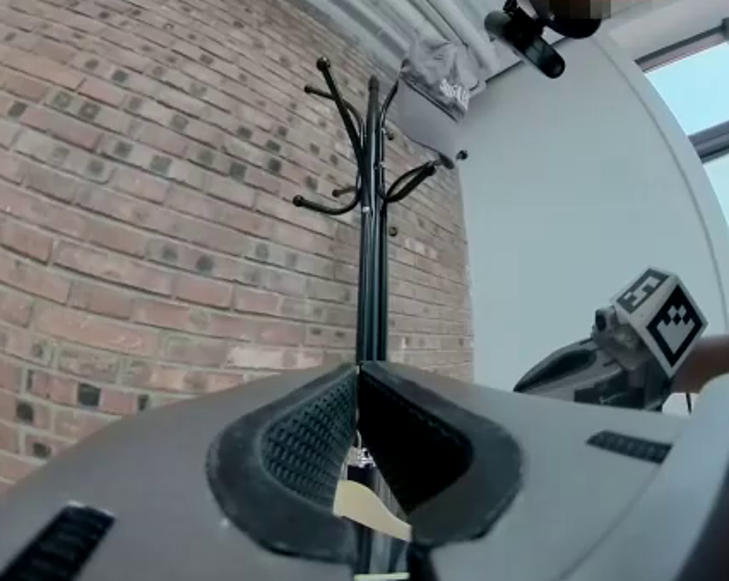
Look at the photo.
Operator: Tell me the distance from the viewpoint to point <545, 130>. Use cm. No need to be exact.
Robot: 102 centimetres
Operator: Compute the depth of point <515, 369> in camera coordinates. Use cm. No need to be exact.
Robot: 109 centimetres
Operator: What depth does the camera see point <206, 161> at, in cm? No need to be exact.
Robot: 48 centimetres
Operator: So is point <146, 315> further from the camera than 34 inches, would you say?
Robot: nope
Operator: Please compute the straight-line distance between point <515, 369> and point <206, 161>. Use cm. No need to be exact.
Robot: 137 centimetres
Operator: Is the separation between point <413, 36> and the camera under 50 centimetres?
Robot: nope
